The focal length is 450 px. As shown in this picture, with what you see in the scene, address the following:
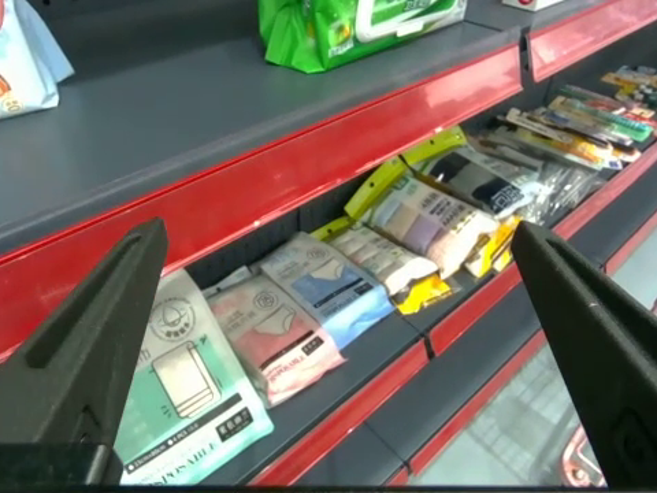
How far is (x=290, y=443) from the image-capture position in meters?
0.552

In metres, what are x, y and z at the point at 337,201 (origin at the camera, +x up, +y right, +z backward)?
(0.081, 0.016, -0.833)

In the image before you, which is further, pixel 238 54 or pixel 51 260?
pixel 238 54

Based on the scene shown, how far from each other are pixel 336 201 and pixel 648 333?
74.6 centimetres

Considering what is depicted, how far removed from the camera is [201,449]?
19.69 inches

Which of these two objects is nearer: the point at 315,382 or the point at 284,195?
the point at 284,195

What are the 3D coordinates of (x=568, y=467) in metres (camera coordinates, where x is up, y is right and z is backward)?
(-0.507, 0.549, -1.047)

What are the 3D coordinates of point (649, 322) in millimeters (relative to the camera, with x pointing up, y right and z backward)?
(-15, 65, -93)

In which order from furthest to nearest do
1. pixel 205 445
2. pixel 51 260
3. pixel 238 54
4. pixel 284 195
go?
pixel 205 445, pixel 238 54, pixel 284 195, pixel 51 260

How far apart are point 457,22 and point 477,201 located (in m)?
0.404

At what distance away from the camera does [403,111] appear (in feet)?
1.024

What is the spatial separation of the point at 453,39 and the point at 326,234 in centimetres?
47.9

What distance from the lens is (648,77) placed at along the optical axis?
4.378 ft

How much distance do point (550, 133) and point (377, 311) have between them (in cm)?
67.9

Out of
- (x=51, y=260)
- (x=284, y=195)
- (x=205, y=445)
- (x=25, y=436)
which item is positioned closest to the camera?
(x=25, y=436)

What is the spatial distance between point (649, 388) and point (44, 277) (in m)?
0.215

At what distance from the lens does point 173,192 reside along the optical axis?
0.731ft

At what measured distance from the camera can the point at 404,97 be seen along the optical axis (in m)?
0.310

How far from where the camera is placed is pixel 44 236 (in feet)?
0.638

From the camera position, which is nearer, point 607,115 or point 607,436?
point 607,436

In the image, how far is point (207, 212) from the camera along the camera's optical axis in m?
0.236

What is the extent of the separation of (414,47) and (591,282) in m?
0.299

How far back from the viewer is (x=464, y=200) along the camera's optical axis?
0.780 m
